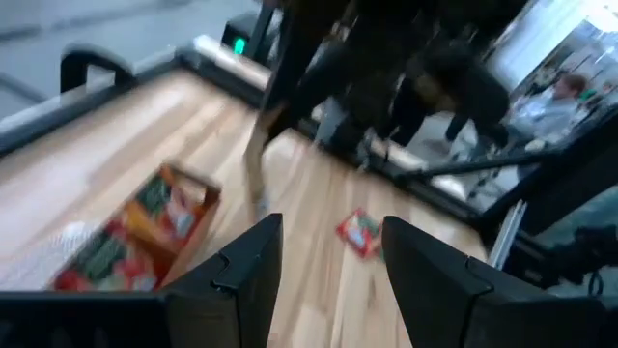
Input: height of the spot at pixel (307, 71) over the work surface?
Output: Its height is 10.7 inches.
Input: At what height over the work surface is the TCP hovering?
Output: I'd estimate 10.0 inches.
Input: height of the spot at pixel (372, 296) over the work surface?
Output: Its height is 0.0 inches.
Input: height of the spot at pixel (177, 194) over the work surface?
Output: Its height is 2.3 inches.
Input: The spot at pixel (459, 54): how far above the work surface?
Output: Its height is 12.2 inches.
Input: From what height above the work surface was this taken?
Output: It's 12.8 inches up.
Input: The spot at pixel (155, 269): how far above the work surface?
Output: It's 1.5 inches up.
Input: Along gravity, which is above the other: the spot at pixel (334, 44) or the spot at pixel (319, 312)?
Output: The spot at pixel (334, 44) is higher.
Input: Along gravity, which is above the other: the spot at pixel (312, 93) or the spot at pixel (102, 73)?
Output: The spot at pixel (312, 93) is higher.
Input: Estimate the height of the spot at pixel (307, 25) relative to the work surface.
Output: It's 11.4 inches up.
